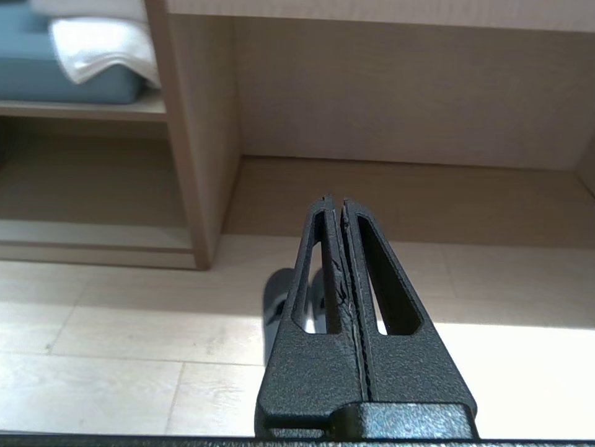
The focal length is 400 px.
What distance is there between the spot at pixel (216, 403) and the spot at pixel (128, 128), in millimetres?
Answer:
929 millimetres
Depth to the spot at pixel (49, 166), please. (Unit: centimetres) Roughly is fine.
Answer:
120 centimetres
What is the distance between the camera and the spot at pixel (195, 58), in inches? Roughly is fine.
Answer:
31 inches
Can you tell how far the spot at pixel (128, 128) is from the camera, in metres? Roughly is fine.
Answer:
1.30 metres
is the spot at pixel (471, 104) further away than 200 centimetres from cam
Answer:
No
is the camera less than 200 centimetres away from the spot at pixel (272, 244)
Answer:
Yes
